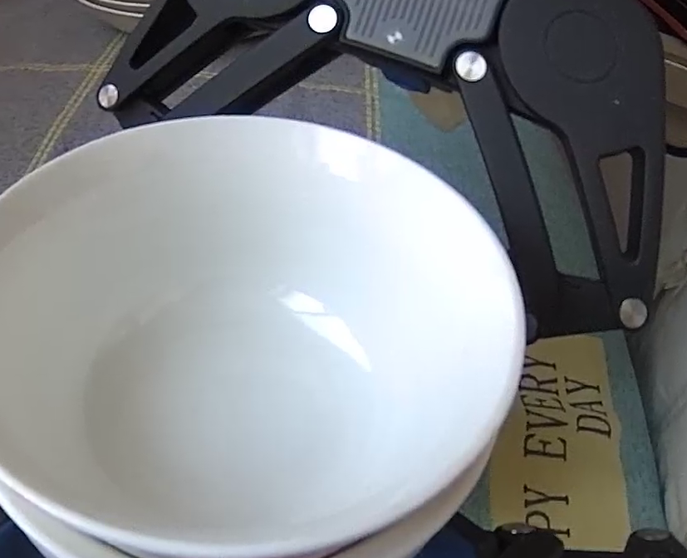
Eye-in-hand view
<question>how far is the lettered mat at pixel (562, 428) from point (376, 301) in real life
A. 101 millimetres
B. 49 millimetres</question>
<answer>A. 101 millimetres</answer>
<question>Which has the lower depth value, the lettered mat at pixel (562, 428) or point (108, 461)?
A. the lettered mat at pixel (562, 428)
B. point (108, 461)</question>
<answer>B. point (108, 461)</answer>
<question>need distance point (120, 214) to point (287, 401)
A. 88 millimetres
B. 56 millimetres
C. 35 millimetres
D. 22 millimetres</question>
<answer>B. 56 millimetres</answer>
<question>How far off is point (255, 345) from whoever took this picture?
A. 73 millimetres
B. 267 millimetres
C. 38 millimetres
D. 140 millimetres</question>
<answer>D. 140 millimetres</answer>
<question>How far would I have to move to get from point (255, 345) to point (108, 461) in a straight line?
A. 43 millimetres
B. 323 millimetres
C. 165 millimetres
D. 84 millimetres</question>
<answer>A. 43 millimetres</answer>
